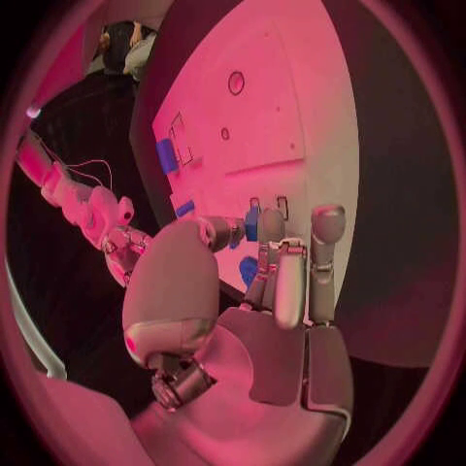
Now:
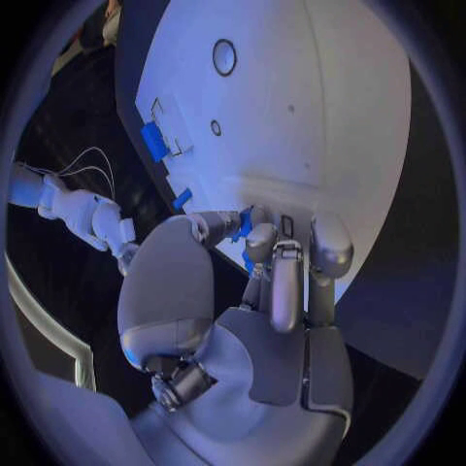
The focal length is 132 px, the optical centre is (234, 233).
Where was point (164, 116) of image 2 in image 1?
[183, 127]
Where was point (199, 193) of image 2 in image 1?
[201, 202]
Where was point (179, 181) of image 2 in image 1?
[182, 194]
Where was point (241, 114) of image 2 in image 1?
[245, 119]
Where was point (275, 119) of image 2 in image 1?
[268, 119]
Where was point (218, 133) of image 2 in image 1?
[227, 138]
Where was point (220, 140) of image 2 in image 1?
[228, 143]
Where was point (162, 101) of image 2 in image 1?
[184, 114]
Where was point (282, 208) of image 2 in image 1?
[277, 190]
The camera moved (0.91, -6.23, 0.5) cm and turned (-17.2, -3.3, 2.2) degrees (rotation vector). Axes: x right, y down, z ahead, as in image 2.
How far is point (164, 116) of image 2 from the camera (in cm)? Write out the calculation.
In image 1: (183, 127)
Lens distortion: too large to triangulate
Depth: about 12.9 cm
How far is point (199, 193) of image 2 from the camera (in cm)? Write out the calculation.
In image 1: (201, 202)
Lens distortion: too large to triangulate
Depth: about 22.7 cm
